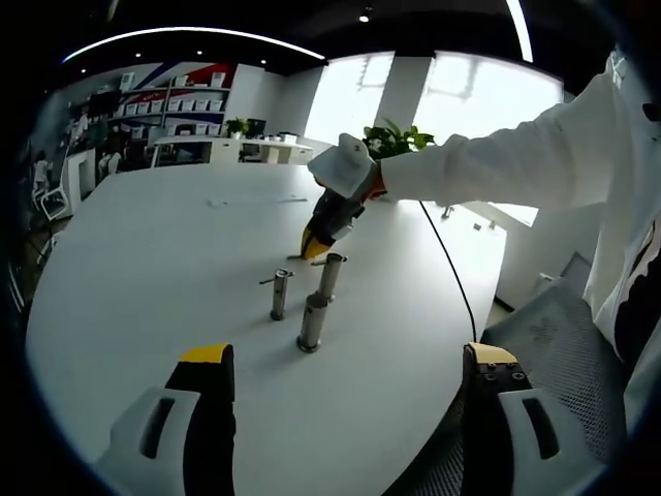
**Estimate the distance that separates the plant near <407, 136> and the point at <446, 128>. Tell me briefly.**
Looks like 1.90 meters.

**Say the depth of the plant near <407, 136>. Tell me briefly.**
Maybe 0.81 meters.

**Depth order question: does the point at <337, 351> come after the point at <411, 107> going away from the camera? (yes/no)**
No

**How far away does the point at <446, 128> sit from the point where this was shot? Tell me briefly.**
Around 2.12 meters.

